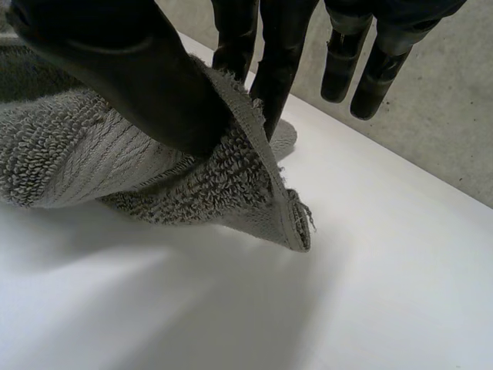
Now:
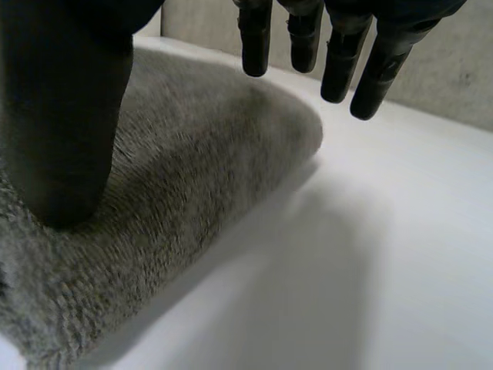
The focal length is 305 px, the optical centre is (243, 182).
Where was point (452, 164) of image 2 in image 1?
[351, 173]
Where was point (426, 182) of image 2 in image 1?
[320, 182]
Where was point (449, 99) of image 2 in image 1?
[372, 119]
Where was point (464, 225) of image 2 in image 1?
[333, 220]
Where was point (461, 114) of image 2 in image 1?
[378, 135]
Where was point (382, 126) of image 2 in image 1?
[305, 131]
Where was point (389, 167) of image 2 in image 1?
[293, 164]
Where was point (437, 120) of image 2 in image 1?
[358, 136]
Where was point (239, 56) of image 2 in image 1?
[203, 44]
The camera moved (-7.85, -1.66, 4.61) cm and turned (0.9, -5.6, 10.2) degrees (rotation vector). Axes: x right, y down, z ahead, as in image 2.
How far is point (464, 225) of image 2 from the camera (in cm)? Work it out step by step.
Same point in image 1: (333, 220)
Lens distortion: small
Corrected for the turn = (333, 220) rotated by (-0.9, 5.6, -10.2) degrees = (373, 206)
Disparity in x = 373 - 464 = -91 px
Pixels from centre = 373 - 243 = 130 px
Depth = (focal length * move right - pixels from centre * move ahead) / disparity = (305 * (-7.85) - 130 * 4.61) / (-91) = (-2394.25 - 599.3) / (-91) = -2993.55 / (-91) = 32.9 cm
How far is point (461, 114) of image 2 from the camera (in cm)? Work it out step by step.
Same point in image 1: (378, 135)
Lens distortion: small
Corrected for the turn = (378, 135) rotated by (-0.9, 5.6, -10.2) degrees = (404, 111)
Disparity in x = 404 - 461 = -57 px
Pixels from centre = 404 - 243 = 161 px
Depth = (focal length * move right - pixels from centre * move ahead) / disparity = (305 * (-7.85) - 161 * 4.61) / (-57) = (-2394.25 - 742.21) / (-57) = -3136.46 / (-57) = 55.0 cm
